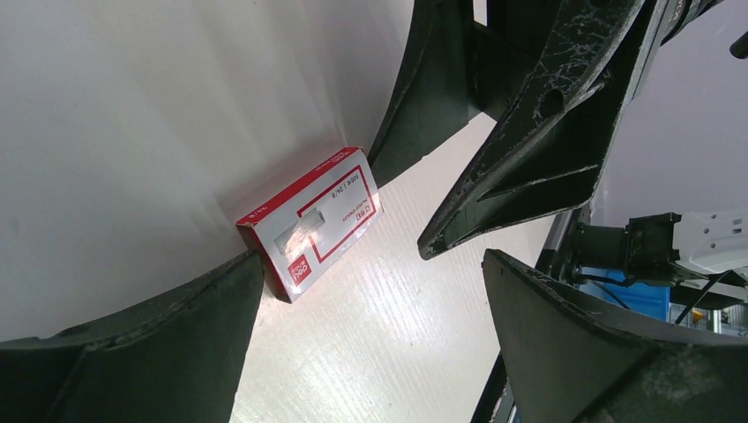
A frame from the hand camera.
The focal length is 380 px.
### Does the width of the red-and-white box seen at column 310, row 222 exceed 1 inch? (Y/N)
Y.

### Depth estimate for the red-and-white box seen at column 310, row 222, please. Answer in inches.
6.2 inches.

